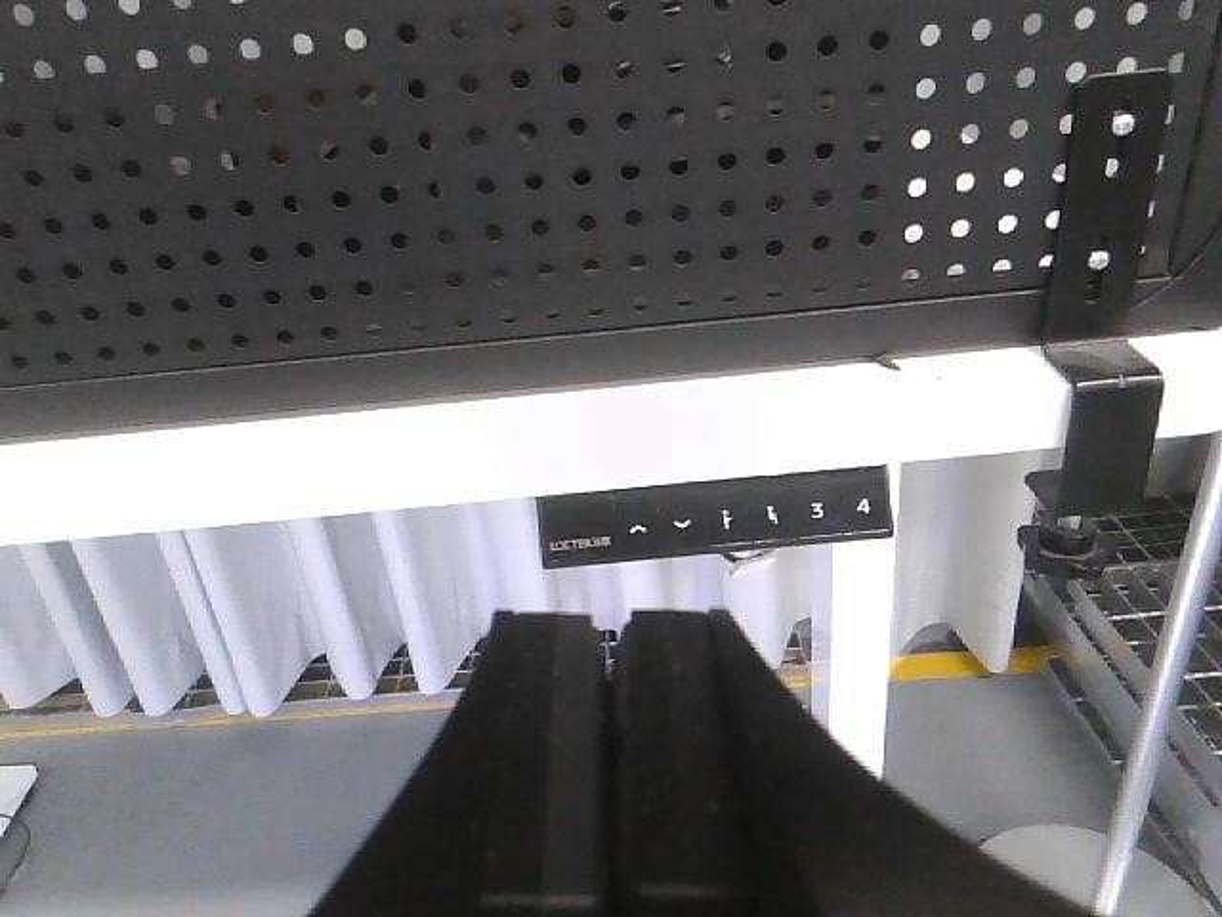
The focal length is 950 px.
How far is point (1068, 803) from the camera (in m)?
1.140
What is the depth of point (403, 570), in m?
1.251
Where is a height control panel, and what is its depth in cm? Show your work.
Pixel: (715, 518)
Opposite edges: (539, 534), (888, 500)
Size in the image = √((888 − 539)² + (534 − 500)²) = 351 px
Real size ≈ 12.8 cm
Depth = focal length × real size / size in the image = 950 × 12.8 / 351 = 34.6 cm
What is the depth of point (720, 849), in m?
0.074
